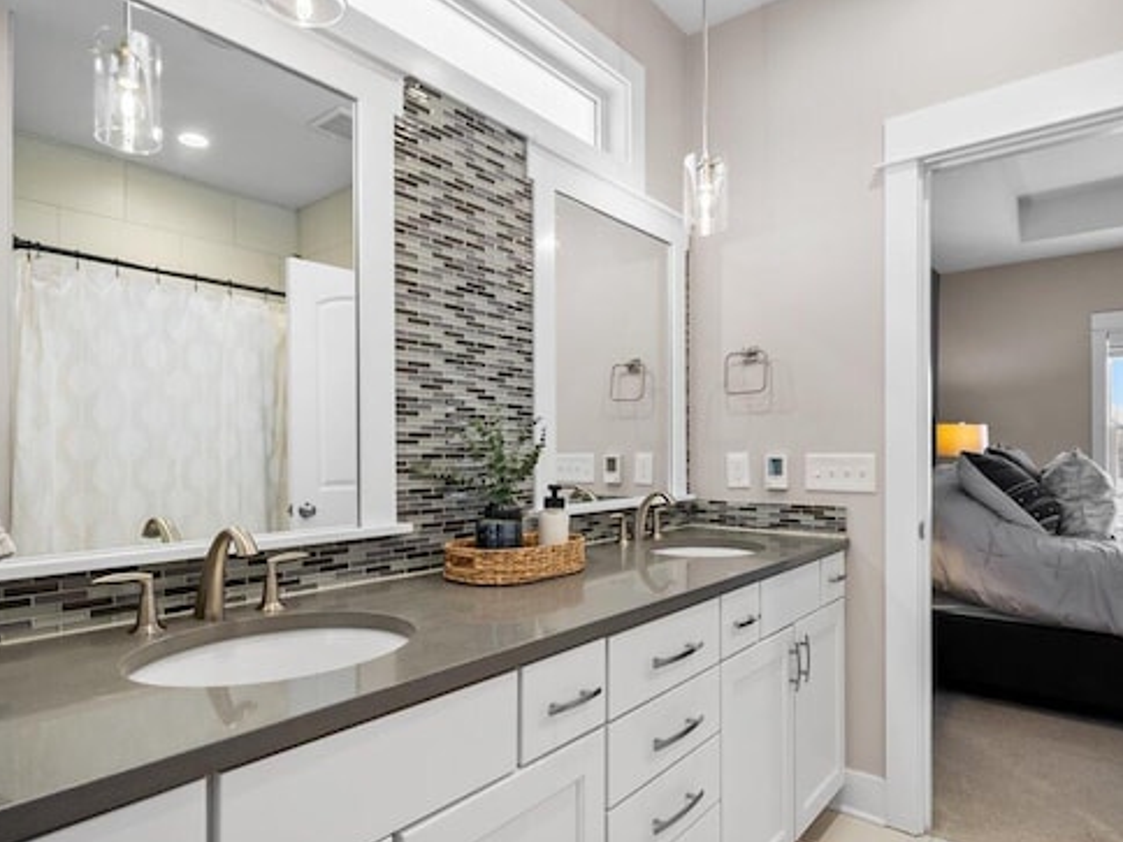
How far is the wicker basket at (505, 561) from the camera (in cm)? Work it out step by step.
Edge pixels: (442, 565), (586, 554)
True size ≈ 32.4 cm
Apparent size = √((586 - 442)² + (565 - 554)²) = 144 px
Focal length ≈ 720 px
Distance = focal length · true size / apparent size = 720 · 32.4 / 144 = 162.0 cm
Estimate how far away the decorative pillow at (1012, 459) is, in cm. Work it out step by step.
Edge pixels: (987, 447), (1039, 474)
True size ≈ 31.1 cm
Apparent size = √((1039 - 987)² + (474 - 447)²) = 59 px
Distance = focal length · true size / apparent size = 720 · 31.1 / 59 = 379.5 cm
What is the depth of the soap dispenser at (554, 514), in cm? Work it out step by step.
Edge pixels: (554, 483), (554, 546)
True size ≈ 15.5 cm
Apparent size = 546 - 483 = 63 px
Distance = focal length · true size / apparent size = 720 · 15.5 / 63 = 177.1 cm
